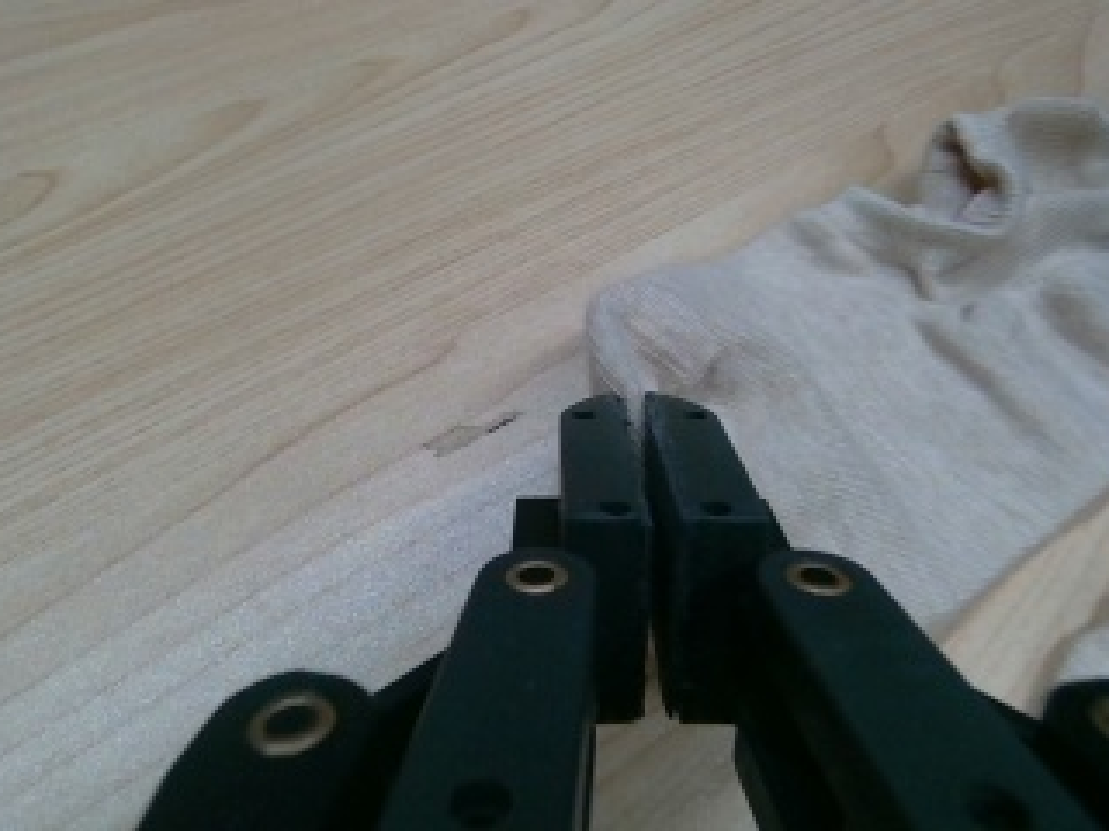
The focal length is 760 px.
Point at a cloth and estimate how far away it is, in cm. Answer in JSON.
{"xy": [937, 351], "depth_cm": 15.3}
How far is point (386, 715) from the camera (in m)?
0.06
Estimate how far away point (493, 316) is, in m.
0.16
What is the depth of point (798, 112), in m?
0.20
